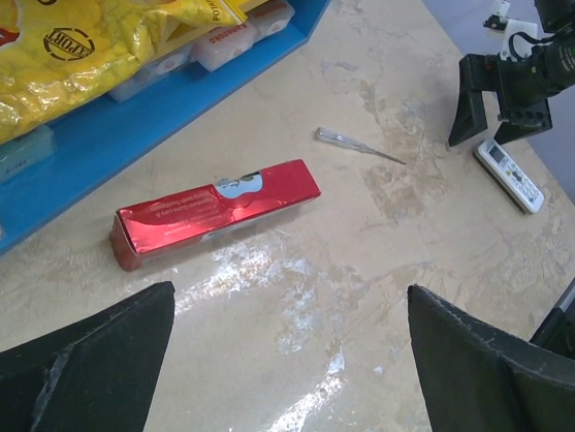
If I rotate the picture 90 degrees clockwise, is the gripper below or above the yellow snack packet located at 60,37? Below.
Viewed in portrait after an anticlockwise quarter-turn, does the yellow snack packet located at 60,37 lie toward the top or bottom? Bottom.
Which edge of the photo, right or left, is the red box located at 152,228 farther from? Right.
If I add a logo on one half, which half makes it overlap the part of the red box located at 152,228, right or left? Left.
